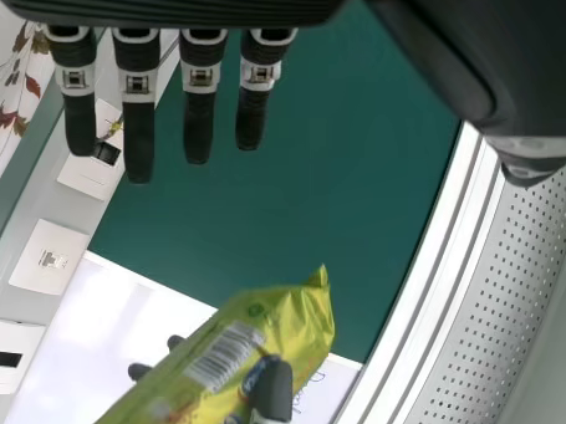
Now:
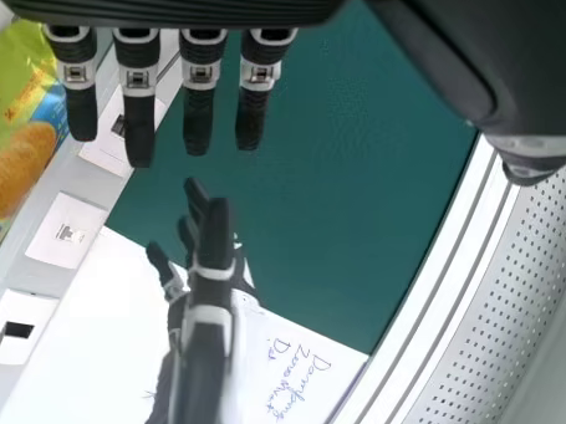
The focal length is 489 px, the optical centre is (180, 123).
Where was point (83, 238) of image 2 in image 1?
[67, 263]
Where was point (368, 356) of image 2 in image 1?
[362, 364]
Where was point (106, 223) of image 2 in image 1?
[89, 247]
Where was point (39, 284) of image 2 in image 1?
[24, 311]
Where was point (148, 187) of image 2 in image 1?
[134, 207]
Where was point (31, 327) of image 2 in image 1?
[19, 356]
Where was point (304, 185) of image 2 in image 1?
[286, 198]
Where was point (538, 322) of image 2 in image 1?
[531, 318]
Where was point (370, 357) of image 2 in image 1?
[364, 364]
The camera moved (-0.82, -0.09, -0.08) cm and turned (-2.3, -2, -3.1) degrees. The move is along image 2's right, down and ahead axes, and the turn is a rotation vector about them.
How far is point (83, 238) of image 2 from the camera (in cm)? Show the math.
Same point in image 1: (67, 263)
Lens distortion: too large to triangulate
Depth ≈ 59.6 cm
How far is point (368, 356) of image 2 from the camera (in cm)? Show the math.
Same point in image 1: (362, 364)
Lens distortion: too large to triangulate
Depth ≈ 68.7 cm
